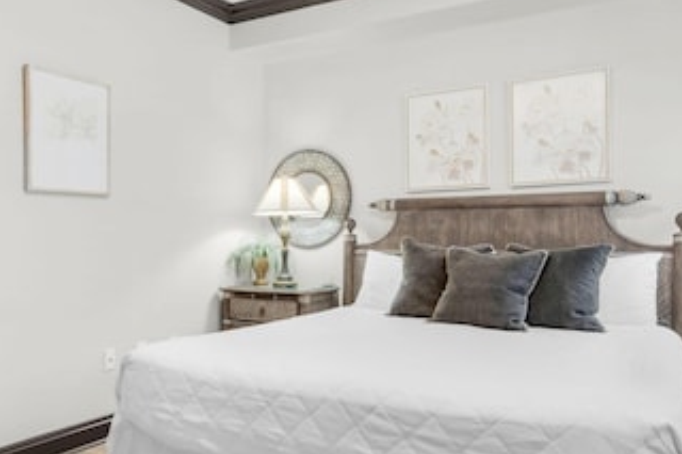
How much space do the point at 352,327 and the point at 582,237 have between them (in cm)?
150

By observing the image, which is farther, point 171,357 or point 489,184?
point 489,184

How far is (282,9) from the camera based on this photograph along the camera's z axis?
14.0ft

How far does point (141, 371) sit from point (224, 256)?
2.17m

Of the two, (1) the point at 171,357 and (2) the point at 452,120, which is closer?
(1) the point at 171,357

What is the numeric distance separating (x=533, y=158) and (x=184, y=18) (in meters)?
2.28

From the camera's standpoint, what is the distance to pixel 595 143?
149 inches

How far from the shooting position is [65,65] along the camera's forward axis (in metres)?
3.26

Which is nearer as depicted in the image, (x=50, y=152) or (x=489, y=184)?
(x=50, y=152)

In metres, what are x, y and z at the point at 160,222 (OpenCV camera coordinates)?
(-1.08, -0.03, 3.90)

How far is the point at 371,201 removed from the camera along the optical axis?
4412mm

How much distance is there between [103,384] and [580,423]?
2.63 meters

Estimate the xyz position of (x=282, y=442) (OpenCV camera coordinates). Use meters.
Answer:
(-0.19, 0.66, 2.04)

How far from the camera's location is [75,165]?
130 inches

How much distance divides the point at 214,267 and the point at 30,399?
1.57m

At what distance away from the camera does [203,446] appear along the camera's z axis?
7.20 ft

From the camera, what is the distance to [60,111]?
322 centimetres

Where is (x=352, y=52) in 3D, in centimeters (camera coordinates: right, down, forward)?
(7, -118, 451)

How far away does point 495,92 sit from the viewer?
4068 mm

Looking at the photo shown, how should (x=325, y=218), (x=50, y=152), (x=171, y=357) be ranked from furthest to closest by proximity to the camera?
(x=325, y=218) > (x=50, y=152) > (x=171, y=357)

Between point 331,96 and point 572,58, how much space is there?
5.06ft

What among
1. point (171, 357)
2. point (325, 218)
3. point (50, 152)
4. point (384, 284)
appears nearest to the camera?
point (171, 357)

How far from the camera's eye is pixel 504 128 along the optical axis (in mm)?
4042
